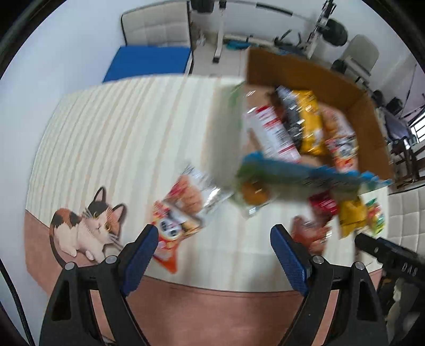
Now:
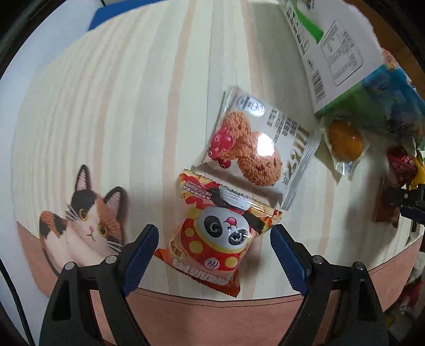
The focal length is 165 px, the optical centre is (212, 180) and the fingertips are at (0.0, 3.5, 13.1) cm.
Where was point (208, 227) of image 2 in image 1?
[161, 226]
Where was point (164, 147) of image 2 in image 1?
[150, 187]
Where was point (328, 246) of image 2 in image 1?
[240, 258]
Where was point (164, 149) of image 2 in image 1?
[149, 188]
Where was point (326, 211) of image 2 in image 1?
[238, 234]
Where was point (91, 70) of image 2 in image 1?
[113, 124]
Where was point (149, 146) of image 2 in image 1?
[142, 185]
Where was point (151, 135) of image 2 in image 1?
[144, 179]
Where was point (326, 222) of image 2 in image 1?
[238, 241]
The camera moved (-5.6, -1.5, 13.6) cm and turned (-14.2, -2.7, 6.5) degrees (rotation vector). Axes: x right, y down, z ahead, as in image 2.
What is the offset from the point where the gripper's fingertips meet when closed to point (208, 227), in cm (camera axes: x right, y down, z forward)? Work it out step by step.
Match in image 1: (161, 226)
Lens distortion: too large to triangulate
Depth ≈ 11.6 cm
Right of the camera = (x - centre x) * depth / focal length = (208 - 212) * 11.6 / 165 = -0.3 cm
Down from the camera = (y - centre y) * depth / focal length = (227 - 180) * 11.6 / 165 = 3.3 cm
Offset = (right, down, depth) - fingertips = (-0.3, 3.3, 11.6) - (0.0, 3.5, 13.1) = (-0.3, -0.2, -1.5) cm
Would closing now pinch that exact spot? yes
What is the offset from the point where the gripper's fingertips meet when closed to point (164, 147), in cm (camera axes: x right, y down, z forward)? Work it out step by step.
Match in image 1: (150, 187)
Lens distortion: small
Without the rotation = (150, 187) rotated by (14.2, 2.7, -6.5) degrees = (157, 153)
Parallax in x = 157 - 164 = -7 px, too small to triangulate
Depth ≈ 14.1 cm
Right of the camera ≈ -4.3 cm
Down from the camera ≈ -2.9 cm
Offset = (right, down, depth) - fingertips = (-4.3, -2.9, 14.1) - (0.0, 3.5, 13.1) = (-4.3, -6.4, 1.0) cm
Would closing now pinch that exact spot? no
